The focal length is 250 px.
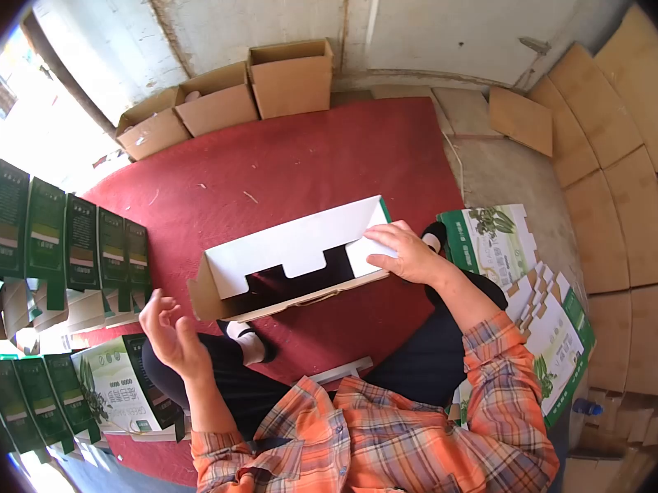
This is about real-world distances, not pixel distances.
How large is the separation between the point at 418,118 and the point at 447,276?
2.496 feet

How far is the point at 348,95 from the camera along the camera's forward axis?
93.7 cm

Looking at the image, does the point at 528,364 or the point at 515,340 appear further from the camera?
the point at 515,340

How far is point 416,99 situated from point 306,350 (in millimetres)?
1002

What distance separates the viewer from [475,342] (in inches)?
12.10

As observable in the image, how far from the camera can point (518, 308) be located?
2.292 feet

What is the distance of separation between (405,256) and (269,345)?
0.552 meters

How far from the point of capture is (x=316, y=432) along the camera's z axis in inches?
11.36

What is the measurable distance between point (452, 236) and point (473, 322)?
55.0cm

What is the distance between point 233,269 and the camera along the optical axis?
435 mm

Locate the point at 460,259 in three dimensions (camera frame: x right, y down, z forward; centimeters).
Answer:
(44.4, 4.6, 77.4)

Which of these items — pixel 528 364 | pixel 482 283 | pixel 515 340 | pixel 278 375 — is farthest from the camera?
pixel 278 375

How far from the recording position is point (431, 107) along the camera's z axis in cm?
83.3

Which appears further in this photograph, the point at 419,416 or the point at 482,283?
the point at 482,283

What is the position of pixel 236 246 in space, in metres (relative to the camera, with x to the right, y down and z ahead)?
(-0.168, 0.000, 0.439)

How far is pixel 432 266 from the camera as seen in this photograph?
0.343 metres

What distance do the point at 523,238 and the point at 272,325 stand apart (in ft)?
3.306

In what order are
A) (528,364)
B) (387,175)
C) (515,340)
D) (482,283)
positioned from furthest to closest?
(387,175), (482,283), (515,340), (528,364)

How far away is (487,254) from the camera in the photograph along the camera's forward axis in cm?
78.1

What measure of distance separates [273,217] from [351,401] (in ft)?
2.053

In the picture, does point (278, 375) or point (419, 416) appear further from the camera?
point (278, 375)

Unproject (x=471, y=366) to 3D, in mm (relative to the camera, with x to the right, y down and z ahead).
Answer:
(222, 190, 316)

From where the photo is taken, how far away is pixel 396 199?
2.782 feet
